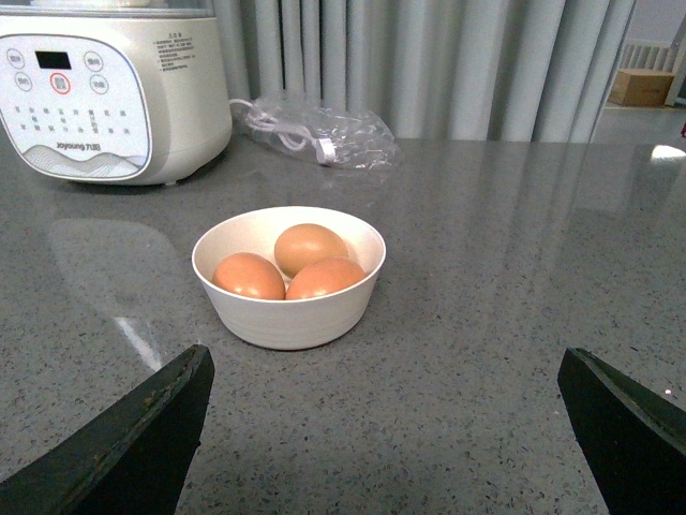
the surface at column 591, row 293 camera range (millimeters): 310
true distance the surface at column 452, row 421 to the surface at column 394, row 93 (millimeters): 569
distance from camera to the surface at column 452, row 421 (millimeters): 212
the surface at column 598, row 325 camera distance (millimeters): 278
